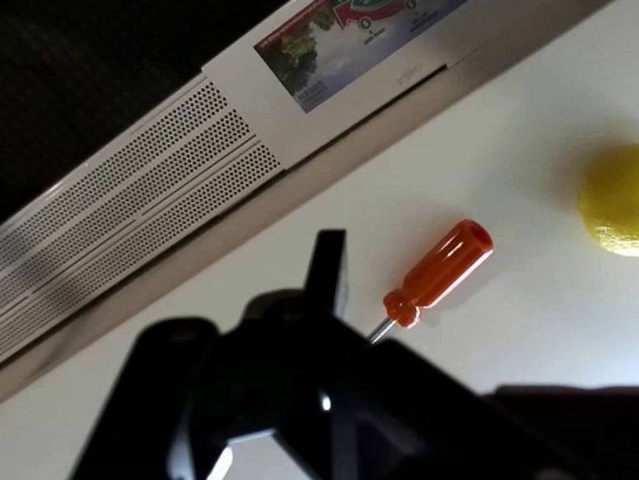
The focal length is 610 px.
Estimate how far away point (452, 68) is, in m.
0.528
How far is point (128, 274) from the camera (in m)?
0.624
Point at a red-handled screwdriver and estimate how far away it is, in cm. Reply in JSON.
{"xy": [449, 262], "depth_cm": 39.6}
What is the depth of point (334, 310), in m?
0.124
